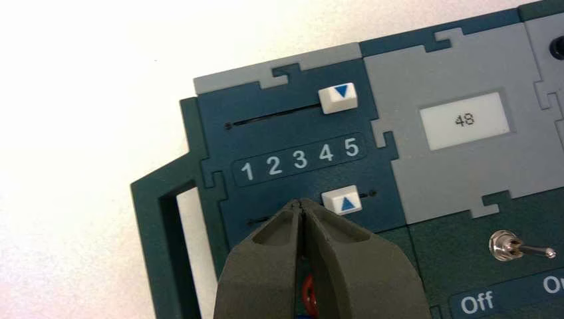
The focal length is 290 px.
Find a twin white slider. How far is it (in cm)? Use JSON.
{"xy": [337, 98], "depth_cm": 15.1}
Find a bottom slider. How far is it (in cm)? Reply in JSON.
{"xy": [341, 201], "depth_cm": 14.7}
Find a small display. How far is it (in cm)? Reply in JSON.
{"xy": [465, 119], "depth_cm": 16.6}
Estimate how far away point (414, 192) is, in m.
0.162
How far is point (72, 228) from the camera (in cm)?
24.4
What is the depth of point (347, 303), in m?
0.071
